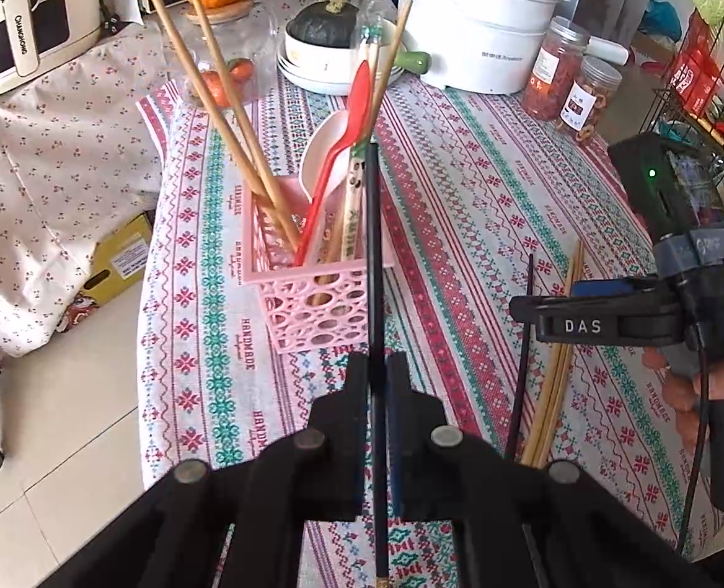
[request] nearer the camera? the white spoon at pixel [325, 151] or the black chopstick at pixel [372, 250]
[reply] the black chopstick
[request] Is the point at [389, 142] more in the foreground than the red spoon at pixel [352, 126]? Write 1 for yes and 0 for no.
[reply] 0
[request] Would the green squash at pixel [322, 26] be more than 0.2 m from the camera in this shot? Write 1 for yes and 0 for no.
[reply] 1
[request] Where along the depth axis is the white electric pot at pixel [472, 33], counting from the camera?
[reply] 37.5 cm
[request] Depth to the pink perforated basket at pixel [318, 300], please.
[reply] 21.9 cm
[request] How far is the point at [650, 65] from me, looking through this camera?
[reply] 163.8 cm
